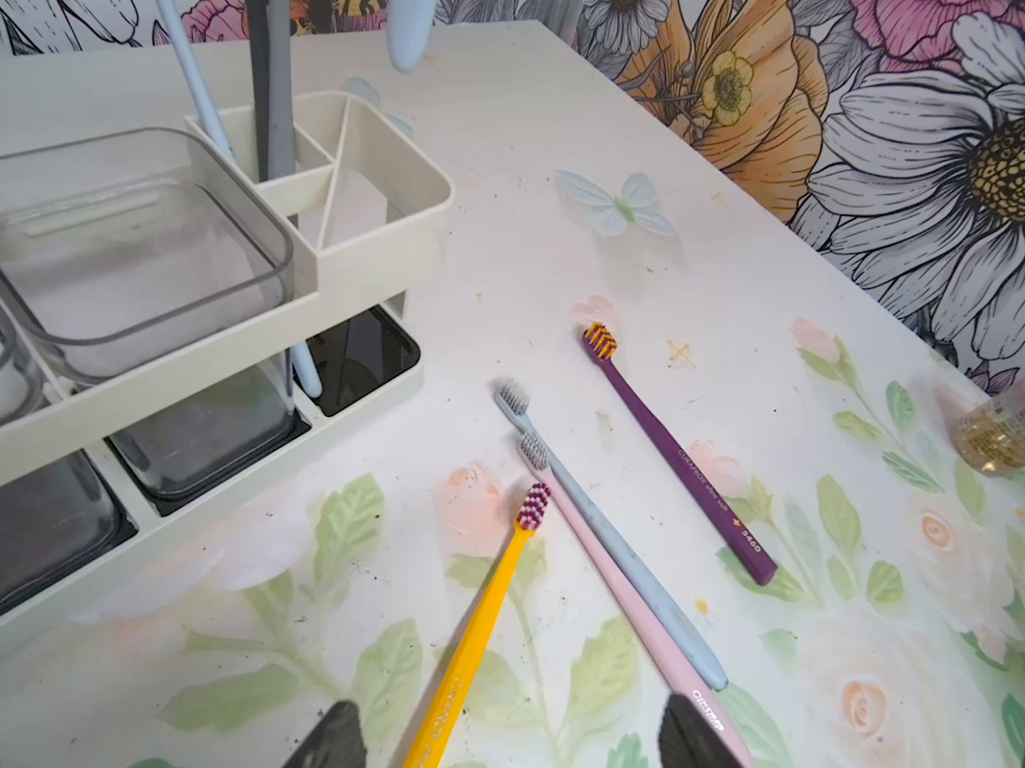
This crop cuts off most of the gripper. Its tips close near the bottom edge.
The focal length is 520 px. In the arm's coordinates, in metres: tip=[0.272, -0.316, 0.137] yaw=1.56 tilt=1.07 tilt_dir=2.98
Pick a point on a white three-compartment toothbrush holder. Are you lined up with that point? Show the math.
White three-compartment toothbrush holder: pixel (389, 163)
Where the gripper would land if it went straight down: (429, 766)
Offset right in the picture ~ -0.048 m
Offset up in the picture ~ 0.207 m
Picture right, in the arm's axes = (cos(yaw), sin(yaw)) = (cos(1.56), sin(1.56)) = (0.011, 1.000)
Picture up, in the arm's axes = (-sin(yaw), cos(yaw)) = (-1.000, 0.011)
Move = offset right * picture right + offset up * picture up = -0.048 * (0.011, 1.000) + 0.207 * (-1.000, 0.011) = (-0.208, -0.046) m
New position = tip + move = (0.272, -0.316) + (-0.208, -0.046) = (0.064, -0.362) m
Distance to move = sqrt((-0.208)**2 + (-0.046)**2) = 0.213 m
Lined up (within 0.02 m)? 0.213 >= 0.02, so no
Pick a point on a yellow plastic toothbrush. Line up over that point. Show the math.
Yellow plastic toothbrush: pixel (456, 686)
Where the gripper would land if it went straight down: (429, 766)
Offset right in the picture ~ 0.009 m
Offset up in the picture ~ 0.027 m
Picture right, in the arm's axes = (cos(yaw), sin(yaw)) = (cos(1.56), sin(1.56)) = (0.011, 1.000)
Picture up, in the arm's axes = (-sin(yaw), cos(yaw)) = (-1.000, 0.011)
Move = offset right * picture right + offset up * picture up = 0.009 * (0.011, 1.000) + 0.027 * (-1.000, 0.011) = (-0.027, 0.009) m
New position = tip + move = (0.272, -0.316) + (-0.027, 0.009) = (0.245, -0.307) m
Distance to move = sqrt((-0.027)**2 + 0.009**2) = 0.028 m
Lined up already (within 0.02 m)? 0.028 >= 0.02, so no
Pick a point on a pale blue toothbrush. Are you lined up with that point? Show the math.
Pale blue toothbrush: pixel (408, 31)
Where the gripper would land if it went straight down: (429, 766)
Offset right in the picture ~ -0.043 m
Offset up in the picture ~ 0.187 m
Picture right, in the arm's axes = (cos(yaw), sin(yaw)) = (cos(1.56), sin(1.56)) = (0.011, 1.000)
Picture up, in the arm's axes = (-sin(yaw), cos(yaw)) = (-1.000, 0.011)
Move = offset right * picture right + offset up * picture up = -0.043 * (0.011, 1.000) + 0.187 * (-1.000, 0.011) = (-0.187, -0.041) m
New position = tip + move = (0.272, -0.316) + (-0.187, -0.041) = (0.085, -0.357) m
Distance to move = sqrt((-0.187)**2 + (-0.041)**2) = 0.191 m
Lined up (within 0.02 m)? 0.191 >= 0.02, so no
